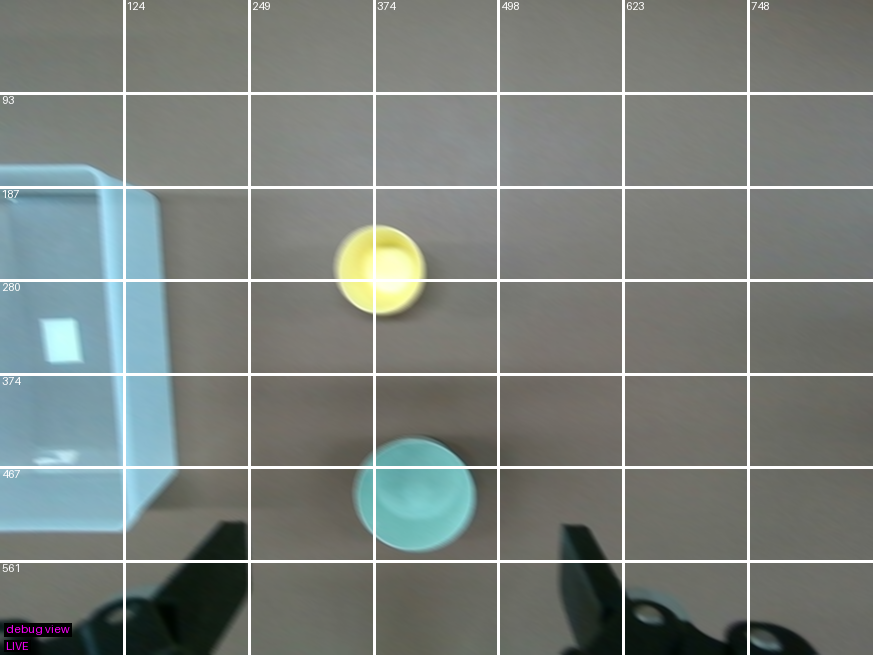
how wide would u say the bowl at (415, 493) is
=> About 123 millimeters
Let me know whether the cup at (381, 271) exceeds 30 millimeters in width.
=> Yep
